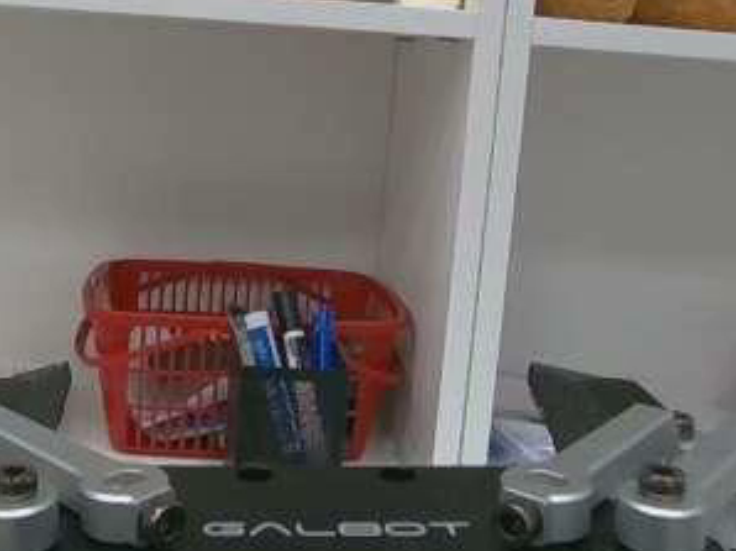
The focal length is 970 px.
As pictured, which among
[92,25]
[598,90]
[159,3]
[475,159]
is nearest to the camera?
[159,3]

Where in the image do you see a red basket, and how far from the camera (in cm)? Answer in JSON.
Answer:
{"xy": [196, 329], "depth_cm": 69.2}

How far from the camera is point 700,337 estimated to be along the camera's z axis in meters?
0.98

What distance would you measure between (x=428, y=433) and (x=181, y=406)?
0.592ft

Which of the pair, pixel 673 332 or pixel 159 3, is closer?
pixel 159 3

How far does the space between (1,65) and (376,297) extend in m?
0.38

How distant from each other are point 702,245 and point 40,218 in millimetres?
619

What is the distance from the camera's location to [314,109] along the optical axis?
2.811ft

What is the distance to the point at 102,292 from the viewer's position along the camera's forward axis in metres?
0.79

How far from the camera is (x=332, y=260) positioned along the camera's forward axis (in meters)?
0.90

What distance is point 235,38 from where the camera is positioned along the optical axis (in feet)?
2.71

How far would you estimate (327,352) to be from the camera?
0.69 m

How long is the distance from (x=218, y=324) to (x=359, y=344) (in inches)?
4.43

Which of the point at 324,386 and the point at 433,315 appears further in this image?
the point at 433,315

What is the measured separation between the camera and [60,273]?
2.787 feet

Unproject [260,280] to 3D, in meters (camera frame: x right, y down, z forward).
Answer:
(-0.098, 0.003, 0.873)

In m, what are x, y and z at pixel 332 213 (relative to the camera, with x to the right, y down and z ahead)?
(-0.034, -0.057, 0.884)

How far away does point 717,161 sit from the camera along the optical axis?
0.94 metres
